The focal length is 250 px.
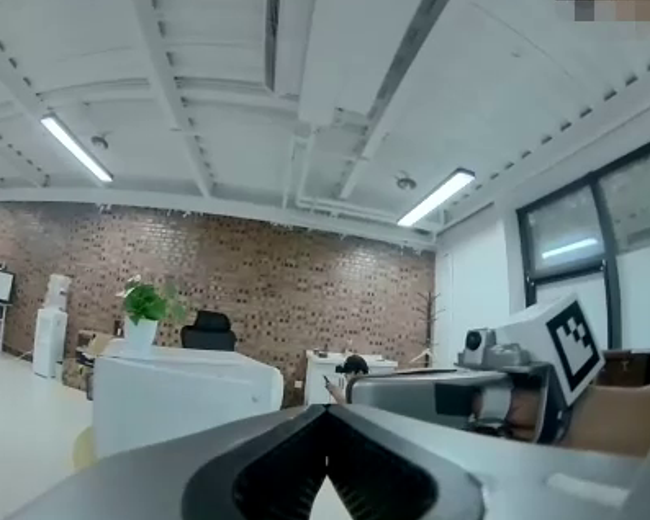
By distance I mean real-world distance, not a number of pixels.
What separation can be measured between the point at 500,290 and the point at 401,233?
163.1 centimetres

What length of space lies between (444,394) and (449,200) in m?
3.538

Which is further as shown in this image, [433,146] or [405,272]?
[405,272]

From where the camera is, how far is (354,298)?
327.5 centimetres

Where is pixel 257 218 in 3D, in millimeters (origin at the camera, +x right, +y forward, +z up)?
(-900, 3293, 569)

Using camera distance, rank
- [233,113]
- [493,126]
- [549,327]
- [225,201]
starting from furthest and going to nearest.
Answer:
1. [225,201]
2. [233,113]
3. [493,126]
4. [549,327]

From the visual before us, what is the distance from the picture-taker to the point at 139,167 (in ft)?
9.580

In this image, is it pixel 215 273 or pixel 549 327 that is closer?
pixel 549 327

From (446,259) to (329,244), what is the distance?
5.606 ft

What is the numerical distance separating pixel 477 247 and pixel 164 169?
4199 millimetres

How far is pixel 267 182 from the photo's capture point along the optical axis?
3243 mm

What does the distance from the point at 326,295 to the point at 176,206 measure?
2.400 m

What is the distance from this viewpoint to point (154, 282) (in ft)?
9.400

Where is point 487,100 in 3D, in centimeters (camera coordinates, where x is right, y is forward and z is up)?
(128.3, 163.4, 134.0)

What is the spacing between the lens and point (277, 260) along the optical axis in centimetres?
322.1

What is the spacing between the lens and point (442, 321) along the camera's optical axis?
3.143m

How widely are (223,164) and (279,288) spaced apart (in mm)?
1712

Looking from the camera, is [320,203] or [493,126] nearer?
[493,126]

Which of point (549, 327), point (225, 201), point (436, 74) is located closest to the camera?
point (549, 327)

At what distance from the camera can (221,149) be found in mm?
2658

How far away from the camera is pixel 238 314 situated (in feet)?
9.682

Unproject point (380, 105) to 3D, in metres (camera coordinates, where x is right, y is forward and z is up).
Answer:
(0.447, 1.898, 1.303)

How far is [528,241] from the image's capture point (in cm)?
237.0
